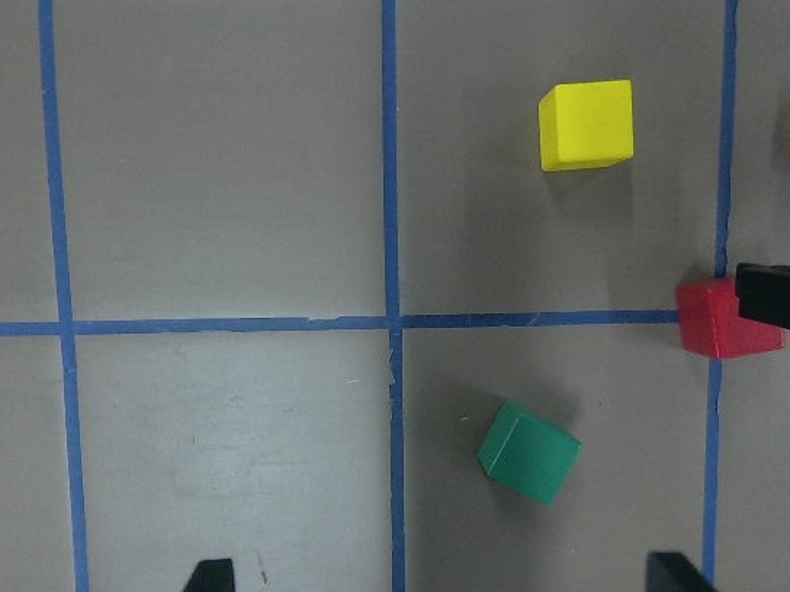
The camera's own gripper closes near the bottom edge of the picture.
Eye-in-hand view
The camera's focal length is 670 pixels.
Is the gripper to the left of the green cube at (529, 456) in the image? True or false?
true

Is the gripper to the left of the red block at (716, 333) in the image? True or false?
true

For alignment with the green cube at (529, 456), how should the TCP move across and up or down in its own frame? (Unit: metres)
right 0.085 m and down 0.062 m

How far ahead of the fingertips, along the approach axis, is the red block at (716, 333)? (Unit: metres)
around 0.296 m

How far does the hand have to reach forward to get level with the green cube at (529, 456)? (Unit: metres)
around 0.293 m

